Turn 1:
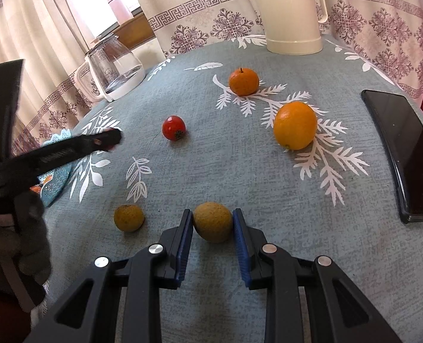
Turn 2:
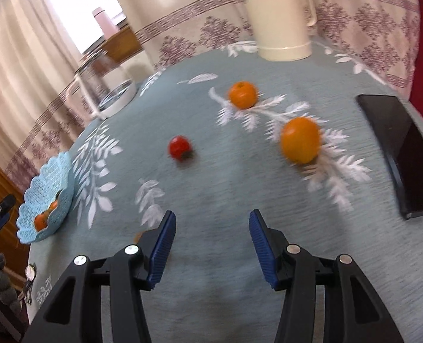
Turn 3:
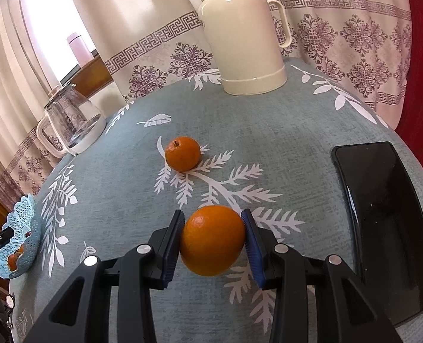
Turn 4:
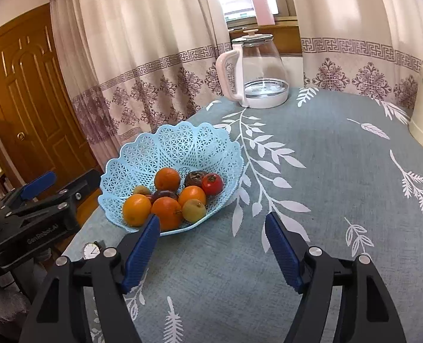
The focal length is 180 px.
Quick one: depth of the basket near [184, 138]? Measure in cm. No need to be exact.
The camera sees the basket near [184, 138] at a depth of 32 cm.
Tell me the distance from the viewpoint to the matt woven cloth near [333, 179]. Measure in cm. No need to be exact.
Measured from the camera, the matt woven cloth near [333, 179] is 22 cm away.
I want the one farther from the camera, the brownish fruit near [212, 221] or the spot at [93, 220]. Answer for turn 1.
Seen from the camera, of the brownish fruit near [212, 221] and the spot at [93, 220] the further one is the spot at [93, 220].
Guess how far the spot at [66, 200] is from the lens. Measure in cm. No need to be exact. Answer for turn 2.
The spot at [66, 200] is at a depth of 23 cm.
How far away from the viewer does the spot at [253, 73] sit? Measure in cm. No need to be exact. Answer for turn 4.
Measured from the camera, the spot at [253, 73] is 42 cm away.
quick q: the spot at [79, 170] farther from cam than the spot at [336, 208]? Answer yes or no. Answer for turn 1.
yes
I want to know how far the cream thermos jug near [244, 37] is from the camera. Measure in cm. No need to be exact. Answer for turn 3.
The depth of the cream thermos jug near [244, 37] is 22 cm.
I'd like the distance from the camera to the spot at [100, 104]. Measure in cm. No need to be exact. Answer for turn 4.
The spot at [100, 104] sits 116 cm from the camera.
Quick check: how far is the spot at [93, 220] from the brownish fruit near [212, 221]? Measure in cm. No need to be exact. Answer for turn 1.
A string stretched from the spot at [93, 220] to the brownish fruit near [212, 221] would measure 16 cm.
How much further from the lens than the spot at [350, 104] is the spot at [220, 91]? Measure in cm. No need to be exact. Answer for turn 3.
Along the depth axis, the spot at [220, 91] lies beyond the spot at [350, 104] by 16 cm.
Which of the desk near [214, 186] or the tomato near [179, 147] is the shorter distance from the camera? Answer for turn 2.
When the desk near [214, 186] and the tomato near [179, 147] are compared by distance to the camera, the closer is the desk.
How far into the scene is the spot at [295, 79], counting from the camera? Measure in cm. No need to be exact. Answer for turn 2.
The scene depth at the spot at [295, 79] is 23 cm.
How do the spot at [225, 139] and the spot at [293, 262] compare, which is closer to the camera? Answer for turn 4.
Between the spot at [225, 139] and the spot at [293, 262], the one closer to the camera is the spot at [293, 262].
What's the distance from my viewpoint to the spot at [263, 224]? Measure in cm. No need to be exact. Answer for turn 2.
The depth of the spot at [263, 224] is 10 cm.
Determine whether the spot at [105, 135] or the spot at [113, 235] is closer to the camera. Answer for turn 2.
Looking at the spot at [105, 135] and the spot at [113, 235], the camera sits closer to the spot at [113, 235].
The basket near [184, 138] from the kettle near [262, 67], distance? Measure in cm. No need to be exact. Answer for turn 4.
The vector from the basket near [184, 138] to the kettle near [262, 67] has a length of 28 cm.
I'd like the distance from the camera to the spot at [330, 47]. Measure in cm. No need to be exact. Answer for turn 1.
The z-distance from the camera to the spot at [330, 47] is 25 cm.
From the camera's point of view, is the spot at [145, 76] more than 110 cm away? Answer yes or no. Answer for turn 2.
no
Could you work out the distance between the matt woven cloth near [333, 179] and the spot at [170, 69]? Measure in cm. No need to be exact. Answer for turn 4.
In the real scene, the matt woven cloth near [333, 179] and the spot at [170, 69] are separated by 73 cm, point to point.
